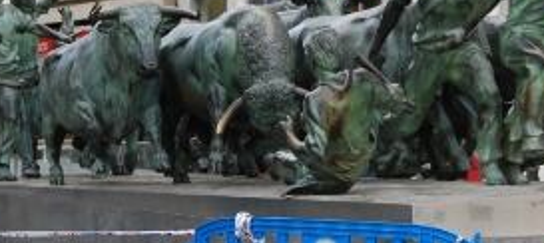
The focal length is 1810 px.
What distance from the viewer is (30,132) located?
59.4ft

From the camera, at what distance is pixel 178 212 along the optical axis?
12.9 m

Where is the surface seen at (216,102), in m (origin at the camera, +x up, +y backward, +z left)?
(0.16, -15.28, 0.47)

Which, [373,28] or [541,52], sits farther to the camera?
[373,28]

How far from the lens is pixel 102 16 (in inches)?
619

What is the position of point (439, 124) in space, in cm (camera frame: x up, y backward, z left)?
(-2, -1403, -130)

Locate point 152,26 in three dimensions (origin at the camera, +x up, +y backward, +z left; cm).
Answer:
(80, -1548, 101)

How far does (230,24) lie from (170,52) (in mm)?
1229

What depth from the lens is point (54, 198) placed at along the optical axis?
1535cm

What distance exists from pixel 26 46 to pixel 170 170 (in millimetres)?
2247

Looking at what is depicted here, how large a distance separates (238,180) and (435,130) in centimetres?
242

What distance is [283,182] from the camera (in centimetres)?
1439

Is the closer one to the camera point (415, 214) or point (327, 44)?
point (415, 214)

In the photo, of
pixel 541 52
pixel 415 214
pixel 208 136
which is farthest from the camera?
pixel 208 136

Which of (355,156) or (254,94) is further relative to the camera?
(254,94)

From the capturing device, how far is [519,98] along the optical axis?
12254 mm

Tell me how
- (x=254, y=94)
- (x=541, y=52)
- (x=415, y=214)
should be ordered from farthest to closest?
(x=254, y=94) → (x=541, y=52) → (x=415, y=214)

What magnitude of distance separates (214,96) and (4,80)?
125 inches

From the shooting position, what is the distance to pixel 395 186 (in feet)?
41.7

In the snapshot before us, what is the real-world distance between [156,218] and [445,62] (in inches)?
94.0

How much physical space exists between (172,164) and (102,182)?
636 mm

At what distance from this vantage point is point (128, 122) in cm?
1595

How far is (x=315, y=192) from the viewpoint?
37.7 feet
